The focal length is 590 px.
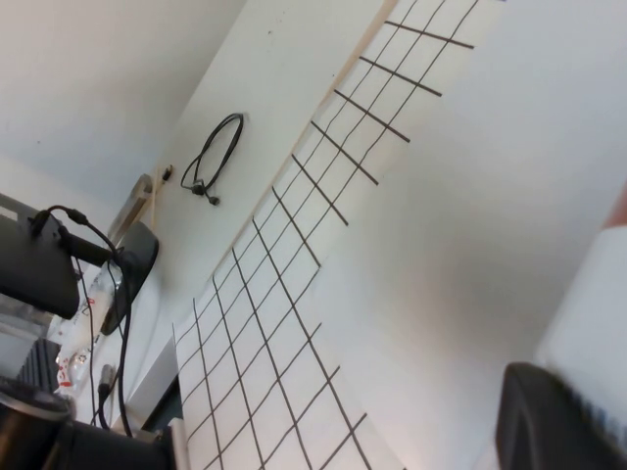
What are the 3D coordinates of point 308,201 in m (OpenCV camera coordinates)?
(-0.003, -0.046, 0.578)

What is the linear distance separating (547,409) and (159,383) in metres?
0.703

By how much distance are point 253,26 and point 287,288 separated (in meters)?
0.700

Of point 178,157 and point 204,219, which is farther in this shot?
point 178,157

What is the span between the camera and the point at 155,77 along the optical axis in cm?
129.5

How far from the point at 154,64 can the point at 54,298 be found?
686 mm

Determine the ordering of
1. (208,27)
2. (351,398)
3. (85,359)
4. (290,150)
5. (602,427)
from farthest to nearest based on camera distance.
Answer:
(208,27) > (85,359) > (290,150) > (351,398) > (602,427)

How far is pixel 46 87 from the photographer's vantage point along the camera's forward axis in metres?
1.258

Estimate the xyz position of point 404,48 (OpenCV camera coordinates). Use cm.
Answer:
(8.6, -18.6, 55.6)

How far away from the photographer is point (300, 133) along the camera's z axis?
67.0 cm

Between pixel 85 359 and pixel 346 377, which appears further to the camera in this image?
pixel 85 359

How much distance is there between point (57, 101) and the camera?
1276 millimetres

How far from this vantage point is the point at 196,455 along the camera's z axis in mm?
528

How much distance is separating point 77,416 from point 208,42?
2.643 ft

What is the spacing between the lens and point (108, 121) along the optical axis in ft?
4.332

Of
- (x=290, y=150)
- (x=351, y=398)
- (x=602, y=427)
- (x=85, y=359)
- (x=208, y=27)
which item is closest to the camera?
(x=602, y=427)

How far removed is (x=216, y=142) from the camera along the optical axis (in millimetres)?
940

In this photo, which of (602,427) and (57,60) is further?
(57,60)

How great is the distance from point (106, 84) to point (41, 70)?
0.417ft

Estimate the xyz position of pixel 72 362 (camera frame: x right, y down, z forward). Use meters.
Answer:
(-0.400, 0.193, 1.004)

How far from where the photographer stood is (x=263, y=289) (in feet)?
1.874

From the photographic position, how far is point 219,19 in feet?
4.143

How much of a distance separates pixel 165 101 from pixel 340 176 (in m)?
0.892
